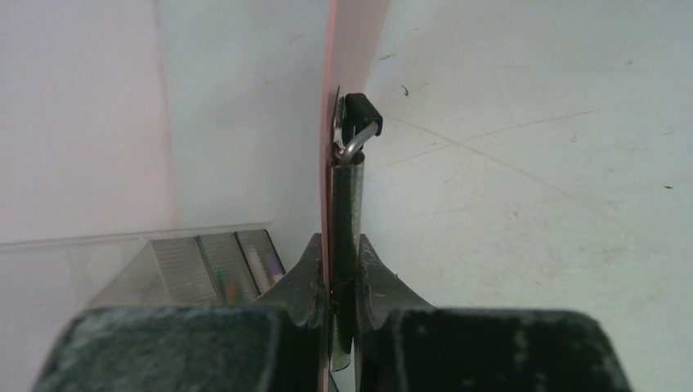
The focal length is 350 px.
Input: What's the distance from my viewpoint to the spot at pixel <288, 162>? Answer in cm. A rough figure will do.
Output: Looking through the camera, the spot at pixel <288, 162> is about 46 cm away.
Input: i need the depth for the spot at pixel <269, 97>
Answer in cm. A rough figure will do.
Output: The distance between the lens and the spot at pixel <269, 97> is 48 cm.
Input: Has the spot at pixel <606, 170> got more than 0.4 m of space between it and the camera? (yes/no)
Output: no
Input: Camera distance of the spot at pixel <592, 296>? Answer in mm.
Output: The spot at pixel <592, 296> lies at roughly 276 mm from the camera.
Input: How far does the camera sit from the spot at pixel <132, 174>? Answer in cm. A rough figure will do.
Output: The spot at pixel <132, 174> is at a depth of 56 cm.
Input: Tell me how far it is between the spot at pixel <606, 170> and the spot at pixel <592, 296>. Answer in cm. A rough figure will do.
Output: As the crow flies, the spot at pixel <606, 170> to the spot at pixel <592, 296> is 10 cm.
